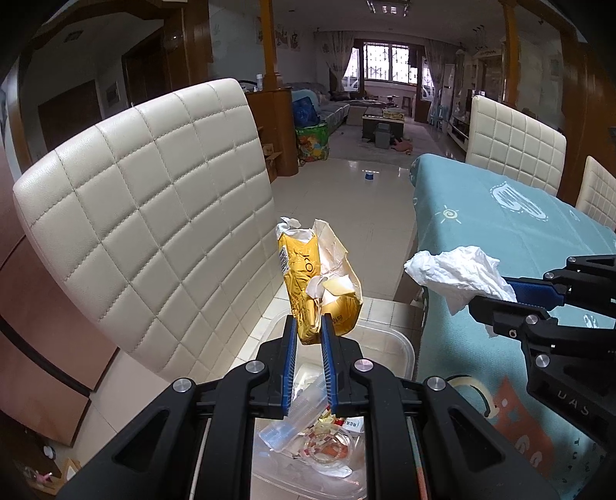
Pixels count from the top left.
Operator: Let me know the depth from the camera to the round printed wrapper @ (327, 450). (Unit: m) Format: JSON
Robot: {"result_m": 0.300}
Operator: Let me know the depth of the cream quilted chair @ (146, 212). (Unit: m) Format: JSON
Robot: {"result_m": 0.231}
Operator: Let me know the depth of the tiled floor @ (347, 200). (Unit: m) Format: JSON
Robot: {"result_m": 1.778}
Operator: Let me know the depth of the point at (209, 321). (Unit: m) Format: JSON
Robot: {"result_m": 0.371}
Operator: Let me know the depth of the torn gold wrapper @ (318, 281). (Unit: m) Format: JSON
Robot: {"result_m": 0.120}
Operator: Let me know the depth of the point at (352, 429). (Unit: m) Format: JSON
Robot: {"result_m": 0.315}
